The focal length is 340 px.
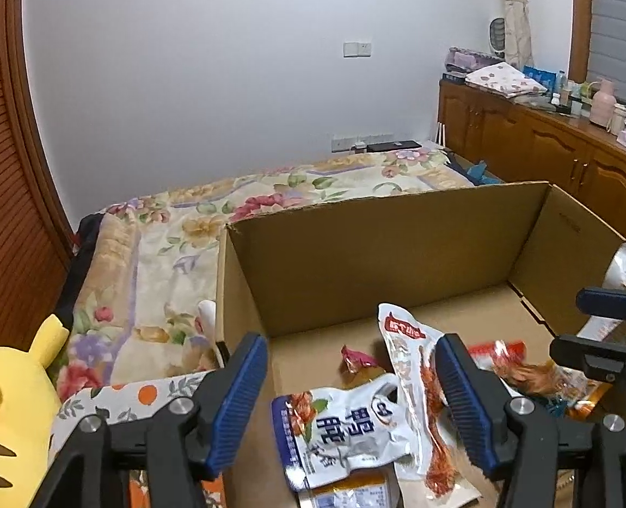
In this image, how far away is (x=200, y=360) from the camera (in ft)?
1.913

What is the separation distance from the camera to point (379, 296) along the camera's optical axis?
0.292m

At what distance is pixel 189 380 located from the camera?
0.861 ft

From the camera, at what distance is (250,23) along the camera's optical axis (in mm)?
1423

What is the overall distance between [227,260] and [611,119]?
5.495ft

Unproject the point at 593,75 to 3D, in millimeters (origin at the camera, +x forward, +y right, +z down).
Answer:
(1102, 1442, -962)

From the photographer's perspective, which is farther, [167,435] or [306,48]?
[306,48]

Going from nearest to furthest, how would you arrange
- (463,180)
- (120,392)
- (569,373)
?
(569,373), (120,392), (463,180)

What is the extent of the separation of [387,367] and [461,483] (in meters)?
0.118

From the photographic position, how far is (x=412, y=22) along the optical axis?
1.577 meters

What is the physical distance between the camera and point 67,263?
2.890 ft

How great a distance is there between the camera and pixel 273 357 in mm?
277

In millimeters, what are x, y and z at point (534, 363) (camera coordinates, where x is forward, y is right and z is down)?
(238, 194, 99)

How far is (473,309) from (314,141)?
1.791m

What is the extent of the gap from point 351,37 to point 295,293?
182.3 centimetres

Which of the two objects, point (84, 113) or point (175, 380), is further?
point (84, 113)

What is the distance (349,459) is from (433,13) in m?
2.214

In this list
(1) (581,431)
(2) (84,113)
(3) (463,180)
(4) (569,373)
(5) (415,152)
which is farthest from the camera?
(2) (84,113)

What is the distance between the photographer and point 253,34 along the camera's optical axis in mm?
1463

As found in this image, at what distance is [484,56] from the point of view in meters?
1.527

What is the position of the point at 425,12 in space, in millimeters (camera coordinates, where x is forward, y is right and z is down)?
(1544, 631, -1466)

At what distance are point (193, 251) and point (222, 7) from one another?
52.10 inches

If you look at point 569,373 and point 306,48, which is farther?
point 306,48
